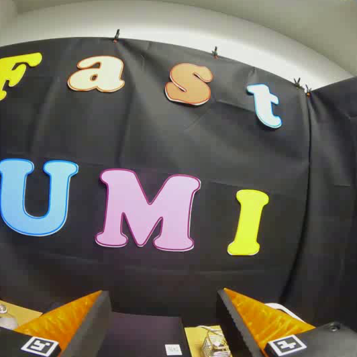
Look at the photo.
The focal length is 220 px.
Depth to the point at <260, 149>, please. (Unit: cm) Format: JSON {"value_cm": 94.5}
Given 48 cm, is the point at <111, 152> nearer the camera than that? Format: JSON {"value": false}
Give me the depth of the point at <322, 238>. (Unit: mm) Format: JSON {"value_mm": 852}
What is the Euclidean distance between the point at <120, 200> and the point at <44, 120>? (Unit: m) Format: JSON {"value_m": 0.492}
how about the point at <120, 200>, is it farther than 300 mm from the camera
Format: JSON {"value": true}
